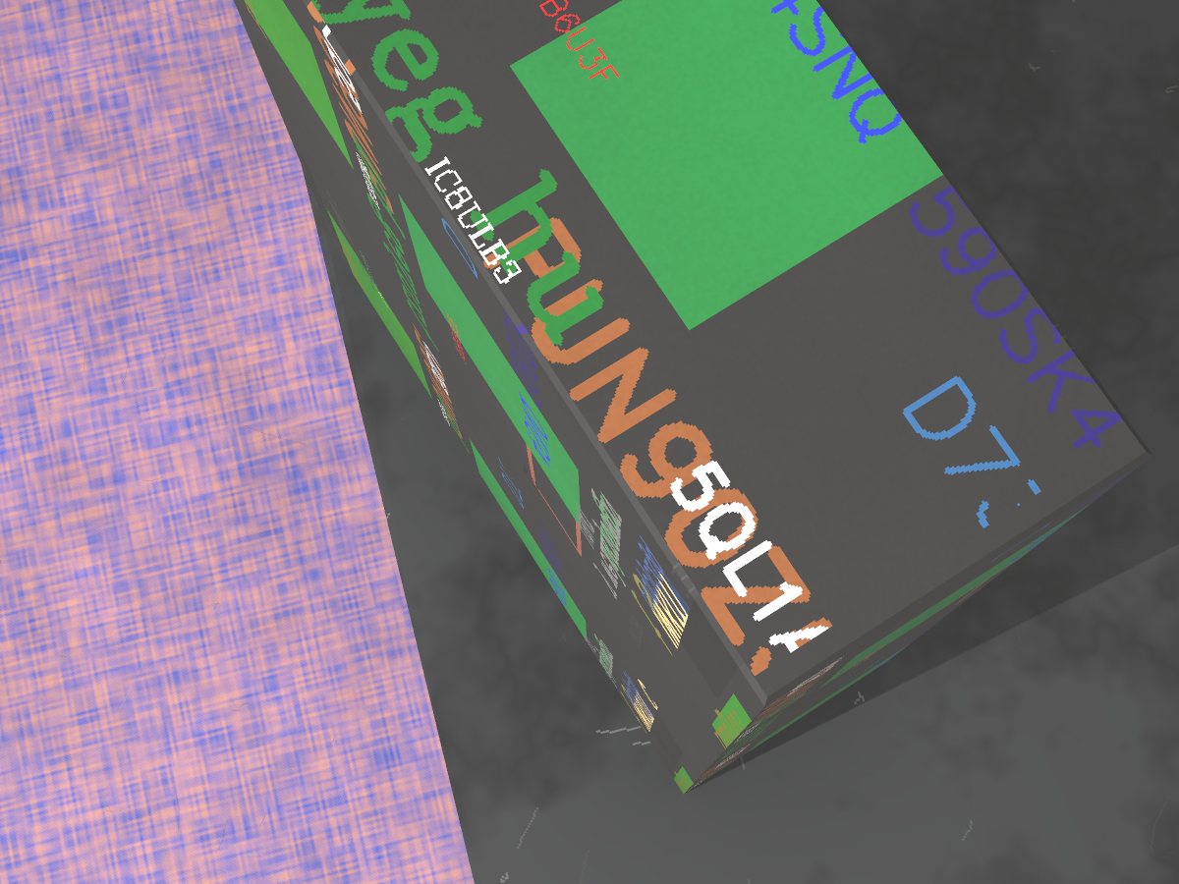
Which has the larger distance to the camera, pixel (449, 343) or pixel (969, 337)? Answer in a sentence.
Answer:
Pixel (449, 343) is deeper.
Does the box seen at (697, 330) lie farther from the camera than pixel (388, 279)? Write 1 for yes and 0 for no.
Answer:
0
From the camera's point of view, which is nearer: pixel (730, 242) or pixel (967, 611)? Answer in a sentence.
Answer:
Pixel (730, 242) is in front.
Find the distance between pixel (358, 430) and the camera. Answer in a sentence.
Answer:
The camera is 42.5 inches from pixel (358, 430).
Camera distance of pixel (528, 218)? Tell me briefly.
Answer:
Estimated at 8.9 inches.
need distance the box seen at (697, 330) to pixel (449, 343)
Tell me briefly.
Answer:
Around 4.0 inches, point to point.
